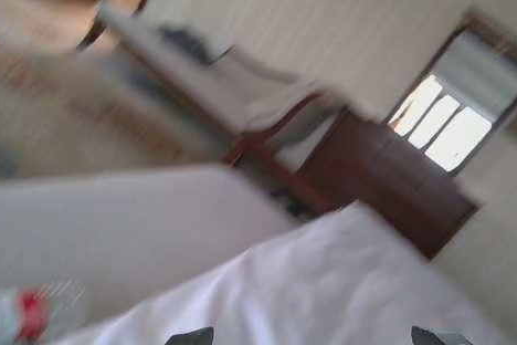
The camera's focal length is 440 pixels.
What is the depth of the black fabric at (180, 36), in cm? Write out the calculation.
Actual size ≈ 44.8 cm
Edge pixels: (163, 25), (210, 57)
Apparent size = √((210 - 163)² + (57 - 25)²) = 57 px
Depth = focal length × actual size / apparent size = 440 × 44.8 / 57 = 345.8 cm
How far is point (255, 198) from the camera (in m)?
1.619
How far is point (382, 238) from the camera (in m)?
1.505
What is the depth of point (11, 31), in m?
2.669
